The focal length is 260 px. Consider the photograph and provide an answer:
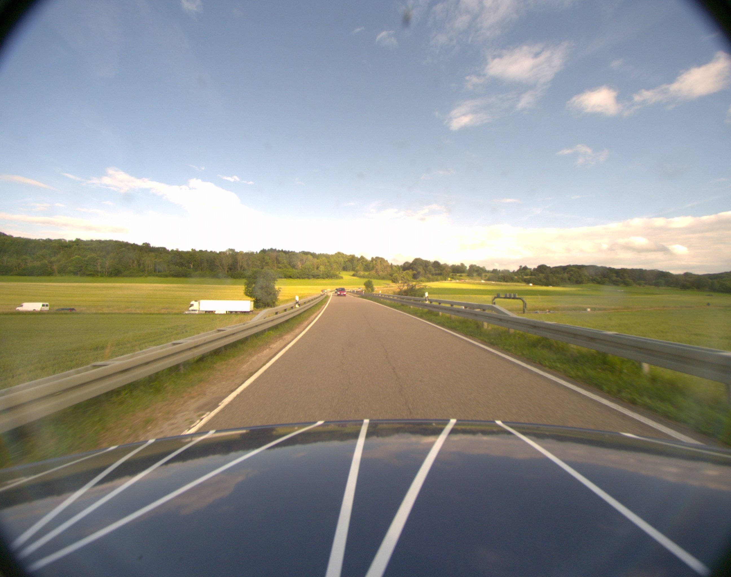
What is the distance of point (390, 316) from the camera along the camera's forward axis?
1493 cm

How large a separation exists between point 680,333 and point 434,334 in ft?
162

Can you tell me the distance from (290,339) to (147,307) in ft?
297

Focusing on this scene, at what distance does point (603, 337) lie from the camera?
3357 centimetres

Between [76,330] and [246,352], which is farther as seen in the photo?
[76,330]

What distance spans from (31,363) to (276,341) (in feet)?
89.6

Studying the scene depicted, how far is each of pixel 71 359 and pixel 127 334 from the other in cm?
1586

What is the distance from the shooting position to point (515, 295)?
7863 centimetres

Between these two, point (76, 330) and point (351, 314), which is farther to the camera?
point (76, 330)

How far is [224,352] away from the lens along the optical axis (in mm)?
5279

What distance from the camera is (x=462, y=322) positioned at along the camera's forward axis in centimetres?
925

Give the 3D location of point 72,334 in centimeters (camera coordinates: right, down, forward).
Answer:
(-4091, 598, 3562)

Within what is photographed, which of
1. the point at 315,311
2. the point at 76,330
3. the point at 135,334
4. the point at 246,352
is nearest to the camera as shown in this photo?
the point at 246,352

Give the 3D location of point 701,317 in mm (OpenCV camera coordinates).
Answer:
(69915, 5429, 53592)

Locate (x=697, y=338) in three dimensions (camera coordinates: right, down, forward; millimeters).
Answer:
(40164, 5707, 31213)

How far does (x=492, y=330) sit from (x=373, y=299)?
2739cm

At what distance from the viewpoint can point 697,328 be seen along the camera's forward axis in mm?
39501

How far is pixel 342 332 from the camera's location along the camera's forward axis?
31.8ft

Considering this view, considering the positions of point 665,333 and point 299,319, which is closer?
point 299,319

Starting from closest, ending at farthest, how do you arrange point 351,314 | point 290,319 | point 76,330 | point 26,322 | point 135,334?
point 290,319 < point 351,314 < point 135,334 < point 76,330 < point 26,322

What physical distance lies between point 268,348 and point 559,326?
2016 inches

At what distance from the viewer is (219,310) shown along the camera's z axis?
7233 cm

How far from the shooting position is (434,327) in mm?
10500
